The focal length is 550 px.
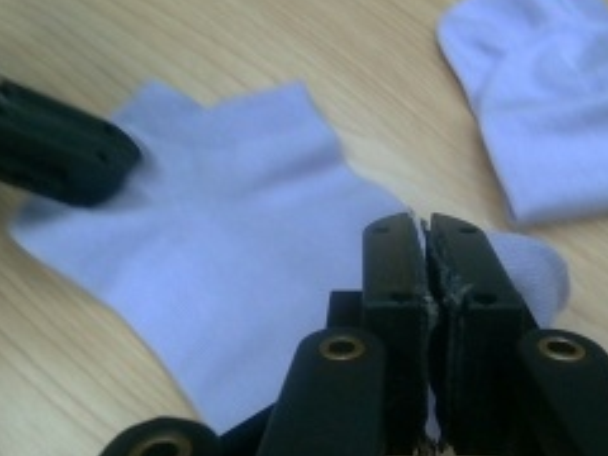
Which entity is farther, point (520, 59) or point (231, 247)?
point (520, 59)

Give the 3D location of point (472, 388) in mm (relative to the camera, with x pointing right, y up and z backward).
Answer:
(23, -22, -73)

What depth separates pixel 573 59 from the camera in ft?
0.593

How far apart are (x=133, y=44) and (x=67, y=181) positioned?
79 millimetres

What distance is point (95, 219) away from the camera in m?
0.172

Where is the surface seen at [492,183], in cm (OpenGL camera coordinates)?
(6.2, 1.4, -17.5)

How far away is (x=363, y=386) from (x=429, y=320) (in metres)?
0.017

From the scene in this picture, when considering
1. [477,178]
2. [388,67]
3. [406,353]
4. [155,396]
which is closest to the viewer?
[406,353]

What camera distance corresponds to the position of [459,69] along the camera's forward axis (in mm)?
193

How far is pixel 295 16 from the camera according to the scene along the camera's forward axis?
219mm

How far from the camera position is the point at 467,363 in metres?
0.072

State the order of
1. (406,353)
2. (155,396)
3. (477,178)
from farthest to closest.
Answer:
(477,178) > (155,396) > (406,353)

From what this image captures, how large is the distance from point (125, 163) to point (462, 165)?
105mm

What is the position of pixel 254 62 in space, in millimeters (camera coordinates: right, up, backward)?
(-18, 62, -209)

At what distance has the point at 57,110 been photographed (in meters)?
0.160

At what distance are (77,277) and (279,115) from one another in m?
0.077

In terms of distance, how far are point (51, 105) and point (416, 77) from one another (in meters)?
0.119

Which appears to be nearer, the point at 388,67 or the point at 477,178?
the point at 477,178

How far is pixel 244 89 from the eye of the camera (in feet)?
0.665

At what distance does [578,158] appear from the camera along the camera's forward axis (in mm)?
160

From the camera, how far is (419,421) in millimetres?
74

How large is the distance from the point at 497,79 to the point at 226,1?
0.113 m

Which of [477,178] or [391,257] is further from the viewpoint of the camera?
[477,178]
